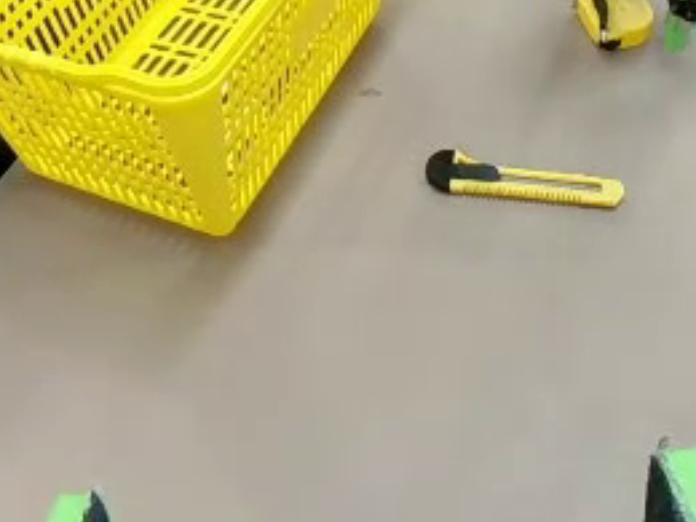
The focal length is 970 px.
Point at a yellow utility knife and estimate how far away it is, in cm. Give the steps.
Position in the image: (456, 172)
Edge pixels: (426, 169), (623, 189)
Span in pixels = sqrt((623 - 426)^2 + (189 - 169)^2) = 198 px
Actual span ≈ 14.5 cm
Depth = focal length * actual span / span in pixels = 970 * 14.5 / 198 = 71.0 cm
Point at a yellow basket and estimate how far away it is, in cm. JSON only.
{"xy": [151, 12], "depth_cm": 84.7}
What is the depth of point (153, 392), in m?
0.618
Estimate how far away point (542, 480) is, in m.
0.554
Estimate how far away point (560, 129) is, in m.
0.731
